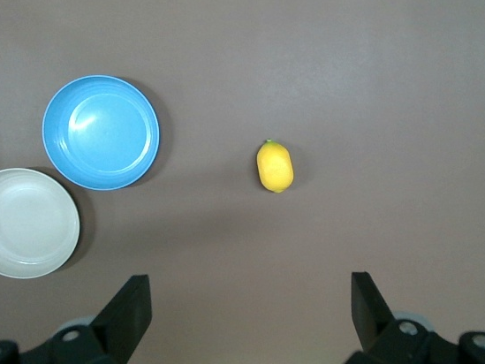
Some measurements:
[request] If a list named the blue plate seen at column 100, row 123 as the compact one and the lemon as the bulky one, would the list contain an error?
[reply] yes
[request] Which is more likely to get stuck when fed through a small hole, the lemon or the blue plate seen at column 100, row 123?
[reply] the blue plate
